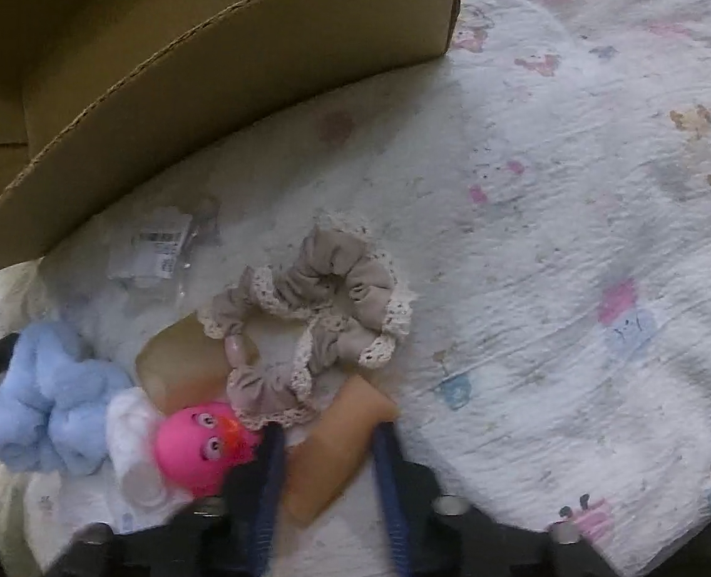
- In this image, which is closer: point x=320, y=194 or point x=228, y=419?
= point x=228, y=419
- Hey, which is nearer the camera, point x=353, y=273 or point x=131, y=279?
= point x=353, y=273
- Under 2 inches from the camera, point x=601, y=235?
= no
